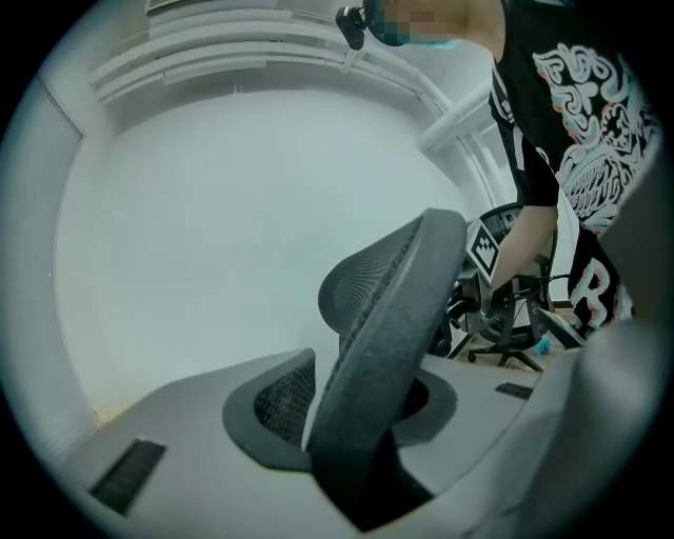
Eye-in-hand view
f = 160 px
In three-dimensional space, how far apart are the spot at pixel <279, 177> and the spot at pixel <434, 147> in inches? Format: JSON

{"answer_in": 64.4}

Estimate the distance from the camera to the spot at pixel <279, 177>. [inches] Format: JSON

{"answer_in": 30.7}

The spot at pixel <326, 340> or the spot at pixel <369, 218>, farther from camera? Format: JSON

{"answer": "spot at pixel <369, 218>"}

